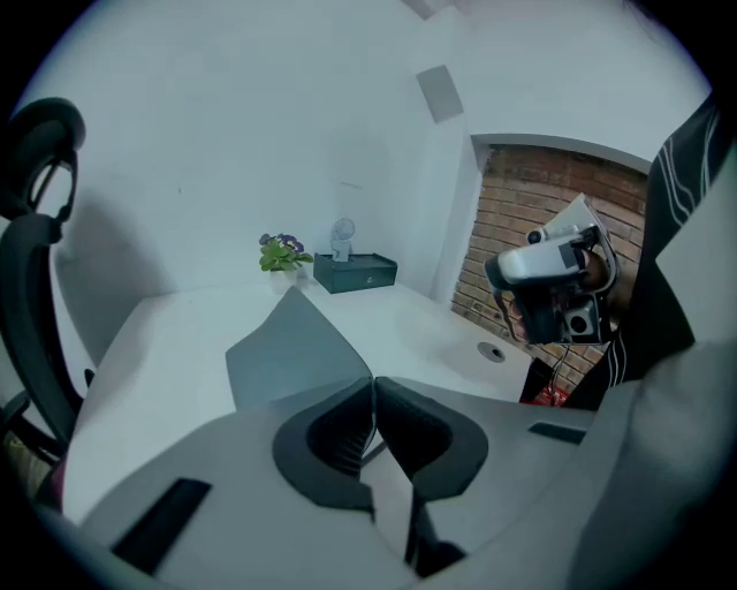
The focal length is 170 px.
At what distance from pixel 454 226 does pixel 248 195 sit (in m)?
0.716

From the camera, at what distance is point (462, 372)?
0.852ft

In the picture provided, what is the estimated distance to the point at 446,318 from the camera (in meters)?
0.428

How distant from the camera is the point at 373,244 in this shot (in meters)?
0.631

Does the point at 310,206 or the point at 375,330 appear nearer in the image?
the point at 375,330

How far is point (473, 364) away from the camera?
279 millimetres

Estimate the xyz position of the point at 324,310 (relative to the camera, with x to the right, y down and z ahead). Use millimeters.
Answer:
(-99, 37, 376)

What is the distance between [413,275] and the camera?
2.555 ft

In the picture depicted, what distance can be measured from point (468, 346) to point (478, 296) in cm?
51.6

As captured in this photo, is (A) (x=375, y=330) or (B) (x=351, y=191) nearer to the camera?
(A) (x=375, y=330)

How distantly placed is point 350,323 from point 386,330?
0.242ft

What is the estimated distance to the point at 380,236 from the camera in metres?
0.632

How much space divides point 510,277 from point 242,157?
1.772ft

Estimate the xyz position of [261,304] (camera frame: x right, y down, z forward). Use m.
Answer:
(-0.238, 0.024, 0.351)

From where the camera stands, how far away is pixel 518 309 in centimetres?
12.6

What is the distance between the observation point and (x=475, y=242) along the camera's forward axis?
71.6cm

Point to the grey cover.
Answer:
(293, 345)

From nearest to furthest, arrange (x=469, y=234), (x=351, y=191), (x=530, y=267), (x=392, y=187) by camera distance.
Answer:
(x=530, y=267)
(x=351, y=191)
(x=392, y=187)
(x=469, y=234)
